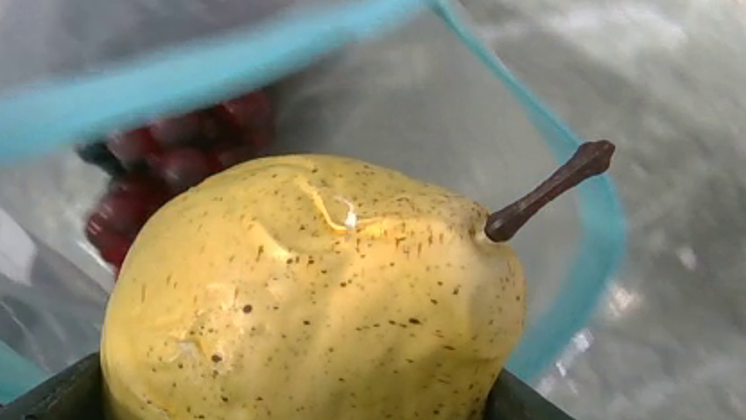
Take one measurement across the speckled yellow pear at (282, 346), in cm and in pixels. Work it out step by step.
True size ≈ 7.2 cm
Edges: (102, 355), (519, 336)
Size in the image = √((519 - 102)² + (355 - 336)²) = 417 px
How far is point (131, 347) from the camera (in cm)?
11.6
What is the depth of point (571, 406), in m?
0.26
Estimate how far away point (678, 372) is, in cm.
23.3
